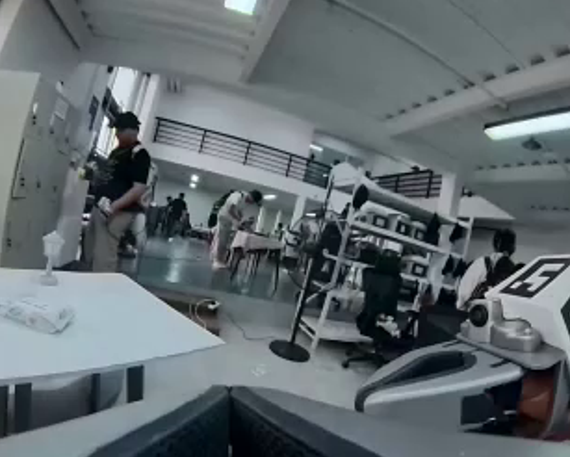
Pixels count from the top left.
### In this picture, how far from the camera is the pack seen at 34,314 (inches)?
18.7 in.

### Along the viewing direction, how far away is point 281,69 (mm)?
2920 mm.

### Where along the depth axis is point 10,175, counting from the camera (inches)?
52.4 in.

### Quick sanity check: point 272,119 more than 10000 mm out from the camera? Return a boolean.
False

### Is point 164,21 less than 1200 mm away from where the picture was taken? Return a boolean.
False

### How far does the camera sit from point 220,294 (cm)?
321.3 cm.

